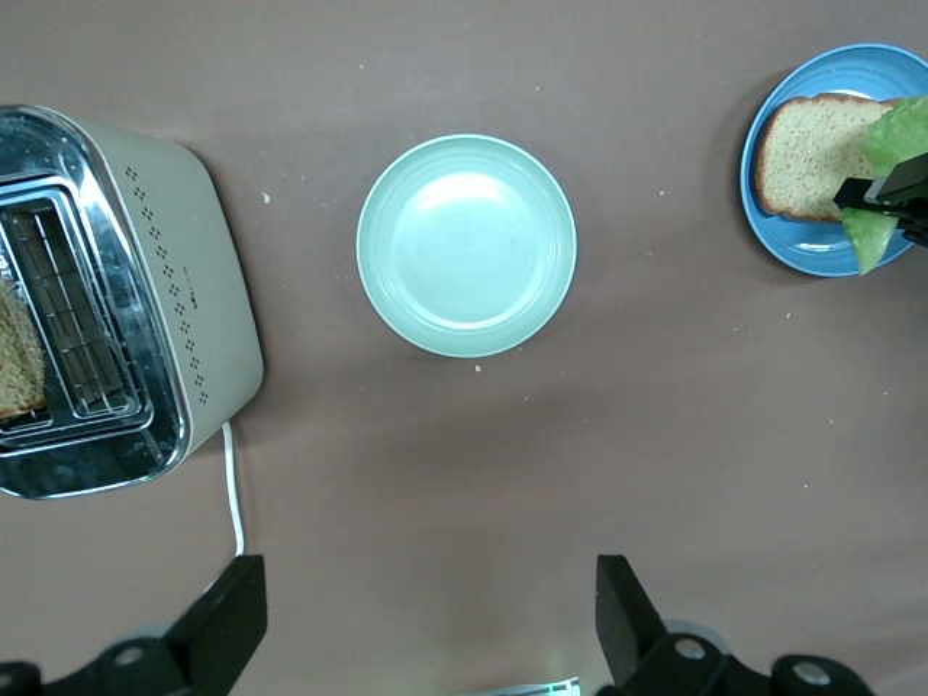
Seen from the wrist camera, should the robot steer its gripper right or left to approach the toaster?
[a] right [b] left
=> [b]
To move the toaster toward the frame edge it is already nearest, should the wrist yaw left or right?
[a] left [b] right
=> [b]
